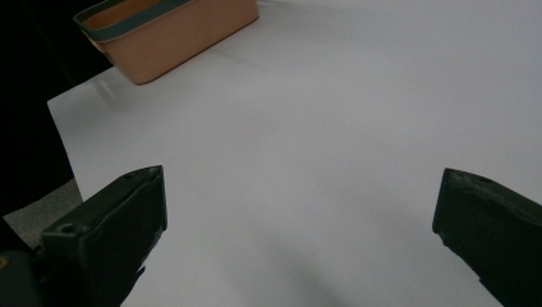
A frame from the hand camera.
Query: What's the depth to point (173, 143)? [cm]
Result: 29.0 centimetres
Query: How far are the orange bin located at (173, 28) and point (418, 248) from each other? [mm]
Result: 382 millimetres
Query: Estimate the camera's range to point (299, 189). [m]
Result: 0.208 metres
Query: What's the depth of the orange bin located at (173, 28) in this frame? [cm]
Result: 37.6 centimetres
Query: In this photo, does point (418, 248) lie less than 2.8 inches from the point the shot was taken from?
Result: No
